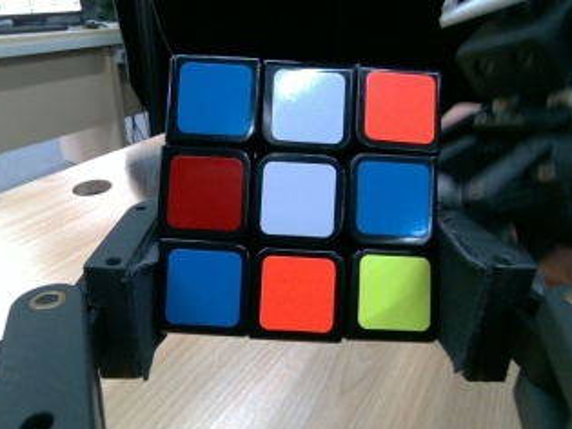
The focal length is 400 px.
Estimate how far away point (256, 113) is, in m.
0.084
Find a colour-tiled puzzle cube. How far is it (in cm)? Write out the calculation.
Position in the image: (298, 175)
Edges: (160, 193), (435, 206)
Apparent size = √((435 − 160)² + (206 − 193)²) = 275 px
Physical size ≈ 5.9 cm
Depth = focal length × physical size ÷ apparent size = 400 × 5.9 ÷ 275 = 8.6 cm
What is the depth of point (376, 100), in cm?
8.4
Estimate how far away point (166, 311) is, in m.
0.085
